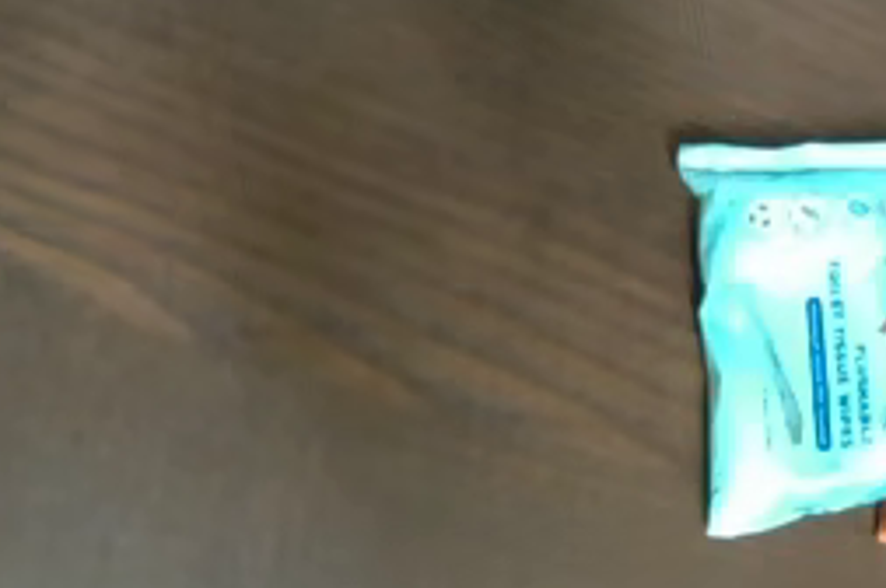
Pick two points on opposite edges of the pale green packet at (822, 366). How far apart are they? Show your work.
Real span: about 12.2 cm
Edges: (806, 146), (834, 509)
Span in pixels = sqrt((834 - 806)^2 + (509 - 146)^2) = 364 px
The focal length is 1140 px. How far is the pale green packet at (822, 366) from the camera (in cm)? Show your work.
Distance = focal length * real span / span in pixels = 1140 * 12.2 / 364 = 38.2 cm
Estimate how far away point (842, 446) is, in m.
0.366
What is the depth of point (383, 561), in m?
0.357
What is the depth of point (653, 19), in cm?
39.0
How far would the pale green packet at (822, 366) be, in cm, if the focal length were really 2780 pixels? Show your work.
Distance = focal length * real span / span in pixels = 2780 * 12.2 / 364 = 93.2 cm
